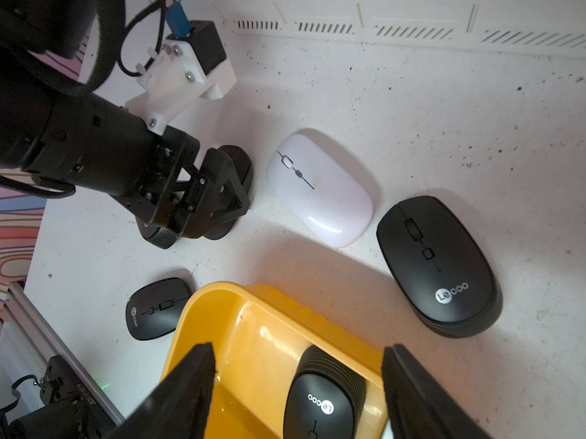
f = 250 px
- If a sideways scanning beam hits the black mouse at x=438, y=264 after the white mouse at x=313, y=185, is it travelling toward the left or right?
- right
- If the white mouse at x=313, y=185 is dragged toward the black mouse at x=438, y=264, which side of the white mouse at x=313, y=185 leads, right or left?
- right
